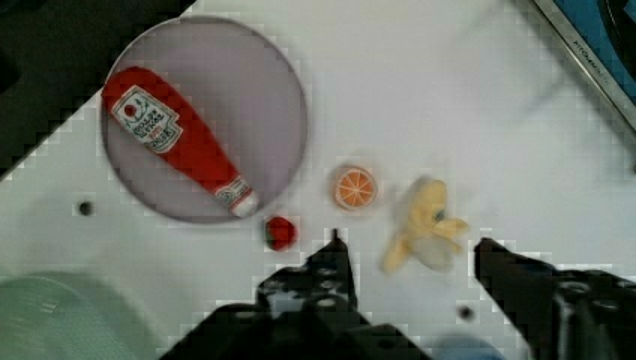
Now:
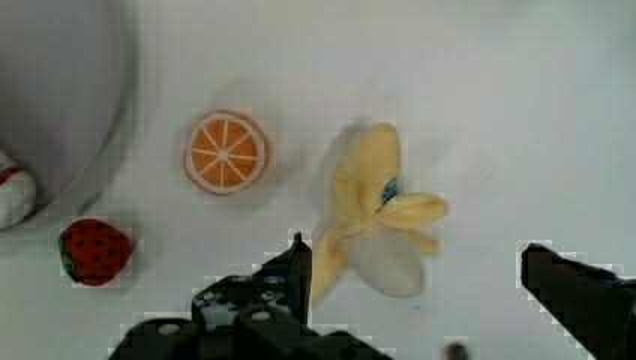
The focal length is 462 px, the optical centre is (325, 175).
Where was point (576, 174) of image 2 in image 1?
[359, 124]
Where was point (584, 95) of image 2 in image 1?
[368, 82]
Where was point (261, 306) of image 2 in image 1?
on the gripper
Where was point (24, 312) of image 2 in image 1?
[51, 174]
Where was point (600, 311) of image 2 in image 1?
on the gripper
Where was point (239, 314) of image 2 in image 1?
on the gripper
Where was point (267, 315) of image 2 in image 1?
on the gripper
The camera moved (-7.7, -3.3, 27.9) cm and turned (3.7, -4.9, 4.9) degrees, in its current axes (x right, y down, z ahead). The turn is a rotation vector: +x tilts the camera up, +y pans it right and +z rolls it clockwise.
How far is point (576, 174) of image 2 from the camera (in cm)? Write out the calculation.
Match in image 1: (359, 124)
Lens distortion: small
Without the rotation = (359, 124) rotated by (-3.7, 4.9, -4.9) degrees = (396, 149)
Parallax in x = 396 - 576 = -180 px
Pixels from centre = 396 - 325 = 71 px
Depth = (focal length * move right - pixels from centre * move ahead) / parallax = (462 * (-7.7) - 71 * 27.9) / (-180) = (-3557.4 - 1980.9) / (-180) = -5538.3 / (-180) = 30.8 cm
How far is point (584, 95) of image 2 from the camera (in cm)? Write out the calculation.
Match in image 1: (368, 82)
Lens distortion: small
Without the rotation = (368, 82) rotated by (-3.7, 4.9, -4.9) degrees = (401, 107)
Parallax in x = 401 - 584 = -183 px
Pixels from centre = 401 - 325 = 76 px
Depth = (focal length * move right - pixels from centre * move ahead) / parallax = (462 * (-7.7) - 76 * 27.9) / (-183) = (-3557.4 - 2120.4) / (-183) = -5677.8 / (-183) = 31.0 cm
